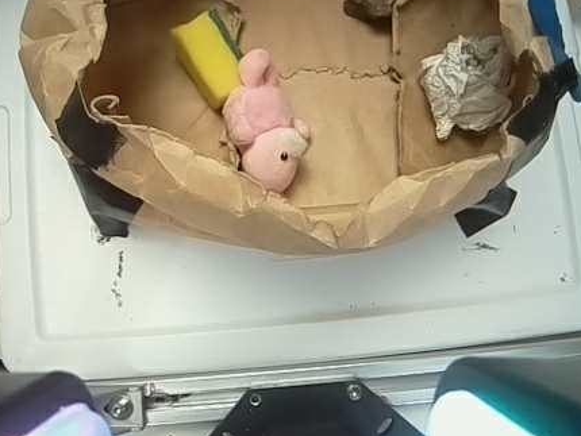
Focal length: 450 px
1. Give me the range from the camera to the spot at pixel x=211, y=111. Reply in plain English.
The z-distance from the camera to the spot at pixel x=211, y=111 is 0.289 m.
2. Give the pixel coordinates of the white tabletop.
x=285, y=298
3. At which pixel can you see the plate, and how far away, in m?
I can't find the plate in this picture.
